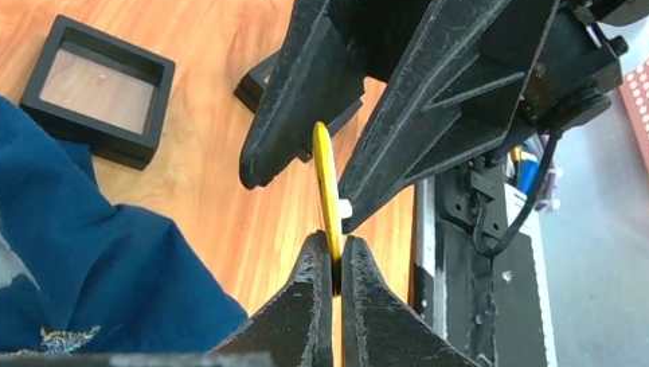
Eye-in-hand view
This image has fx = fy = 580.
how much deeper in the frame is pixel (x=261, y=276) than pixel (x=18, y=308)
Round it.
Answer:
Looks like 12 cm.
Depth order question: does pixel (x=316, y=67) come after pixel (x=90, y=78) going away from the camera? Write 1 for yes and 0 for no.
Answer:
0
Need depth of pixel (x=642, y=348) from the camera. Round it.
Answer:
51 cm.
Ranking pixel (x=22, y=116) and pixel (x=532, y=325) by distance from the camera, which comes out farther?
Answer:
Pixel (x=532, y=325) sits farther back.
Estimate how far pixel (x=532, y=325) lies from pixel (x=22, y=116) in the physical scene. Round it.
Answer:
Roughly 38 cm in a straight line.
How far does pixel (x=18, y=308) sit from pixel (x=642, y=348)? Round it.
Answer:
The distance is about 51 cm.
